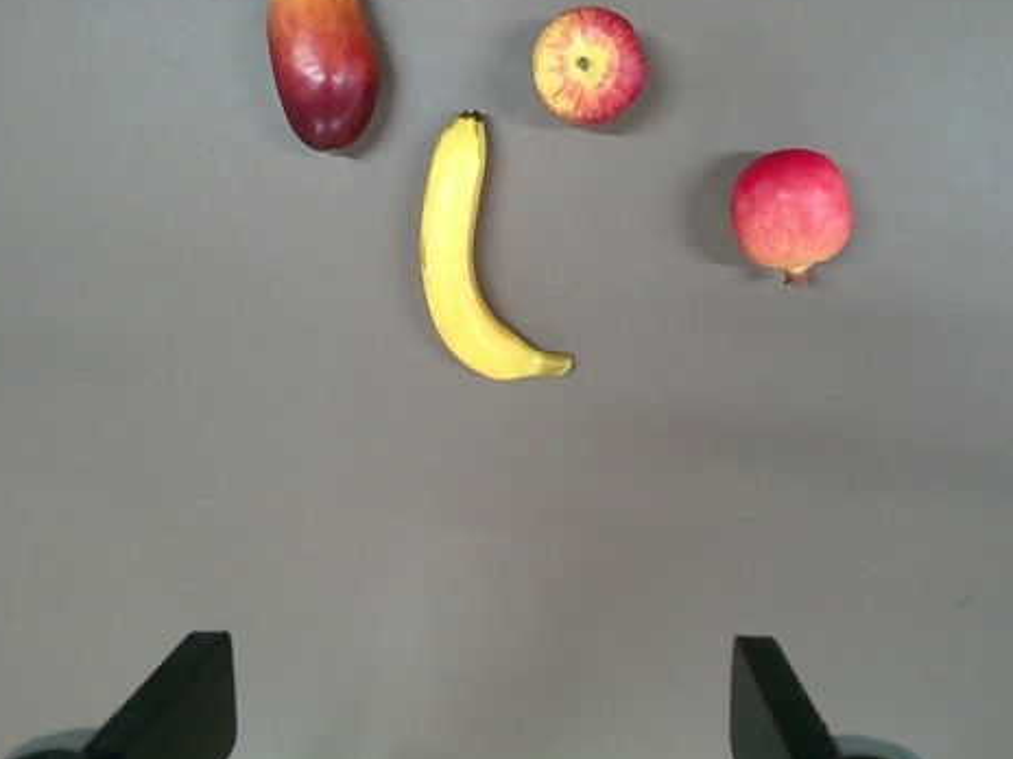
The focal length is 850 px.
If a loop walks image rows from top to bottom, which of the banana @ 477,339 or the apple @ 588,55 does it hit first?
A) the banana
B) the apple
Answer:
B)
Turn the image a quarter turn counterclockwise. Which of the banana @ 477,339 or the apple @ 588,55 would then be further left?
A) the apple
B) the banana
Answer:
A)
